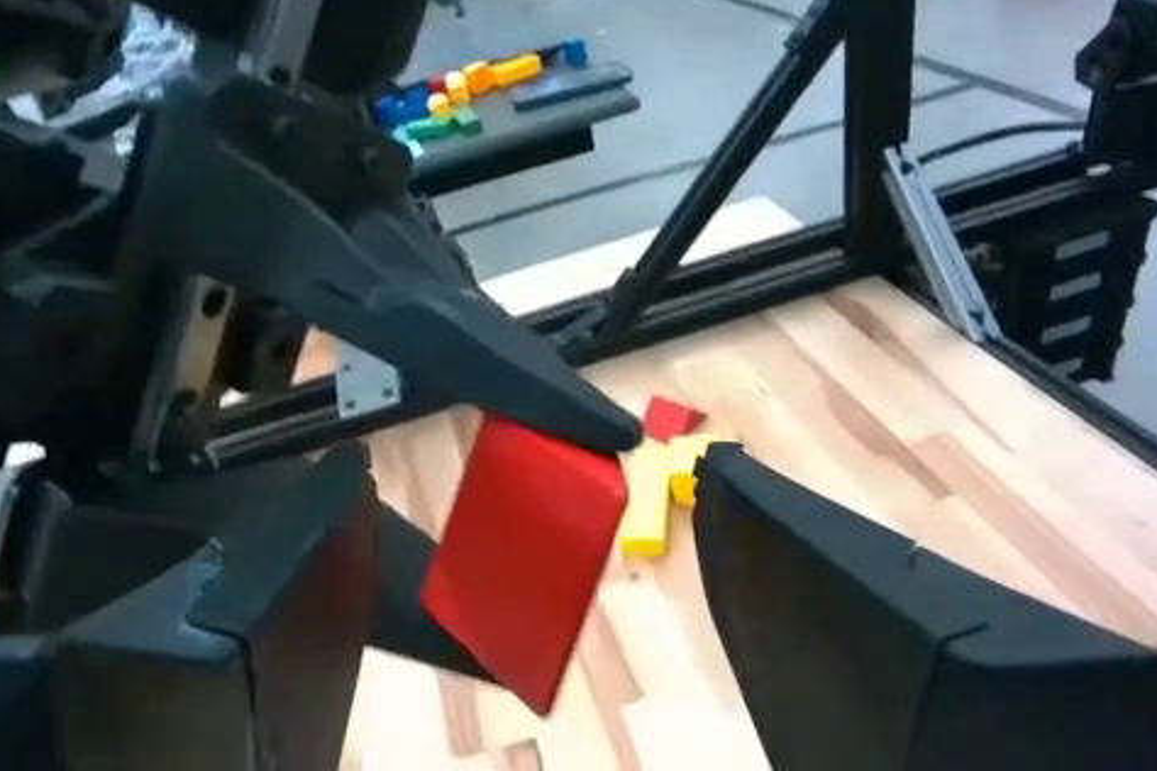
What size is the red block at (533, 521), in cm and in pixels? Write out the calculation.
Real size ≈ 3.1 cm
Endpoints: (484, 662), (562, 441)
Size in pixels = √((562 - 484)² + (662 - 441)²) = 234 px
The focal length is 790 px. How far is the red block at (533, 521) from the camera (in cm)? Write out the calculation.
Distance = focal length × real size / size in pixels = 790 × 3.1 / 234 = 10.5 cm
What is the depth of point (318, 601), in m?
0.08
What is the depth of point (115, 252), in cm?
13.3
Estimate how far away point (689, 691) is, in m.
0.39
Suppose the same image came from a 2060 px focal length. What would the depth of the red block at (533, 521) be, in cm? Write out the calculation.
Distance = focal length × real size / size in pixels = 2060 × 3.1 / 234 = 27.3 cm
